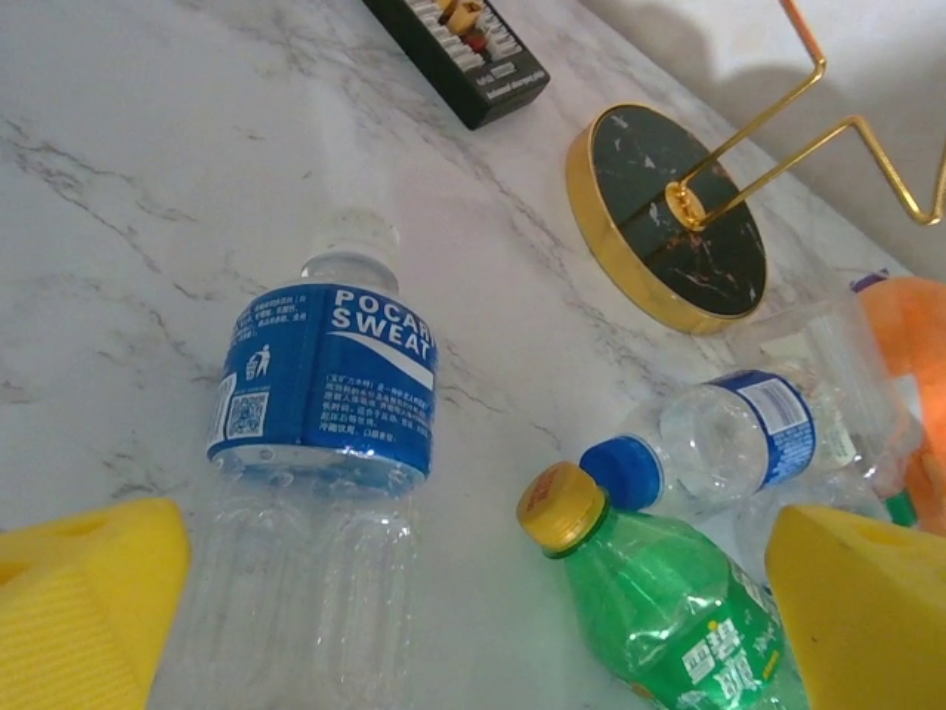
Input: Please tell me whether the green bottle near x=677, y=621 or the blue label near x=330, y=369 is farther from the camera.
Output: the green bottle
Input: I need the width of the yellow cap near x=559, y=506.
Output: roughly 29mm
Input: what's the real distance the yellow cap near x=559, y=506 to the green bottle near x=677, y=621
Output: roughly 54mm
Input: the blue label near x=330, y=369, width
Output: roughly 57mm
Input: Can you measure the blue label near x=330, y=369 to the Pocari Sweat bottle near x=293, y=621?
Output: roughly 87mm
